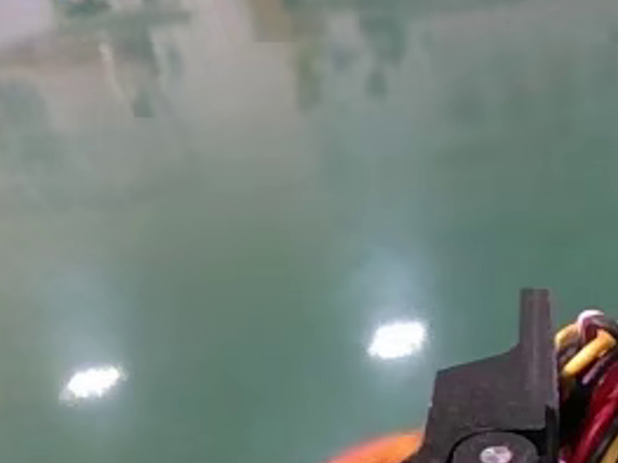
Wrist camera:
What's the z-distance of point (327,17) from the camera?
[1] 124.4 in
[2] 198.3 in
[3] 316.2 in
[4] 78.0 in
2
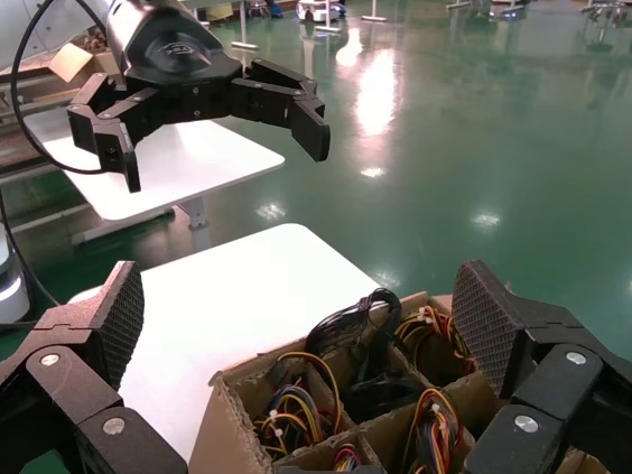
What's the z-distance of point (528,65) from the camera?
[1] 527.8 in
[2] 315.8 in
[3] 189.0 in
3
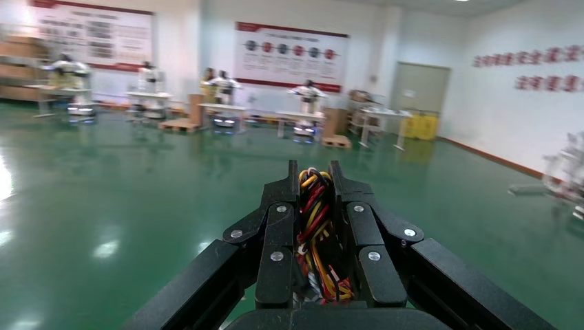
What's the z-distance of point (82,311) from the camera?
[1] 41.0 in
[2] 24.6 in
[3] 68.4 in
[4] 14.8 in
3
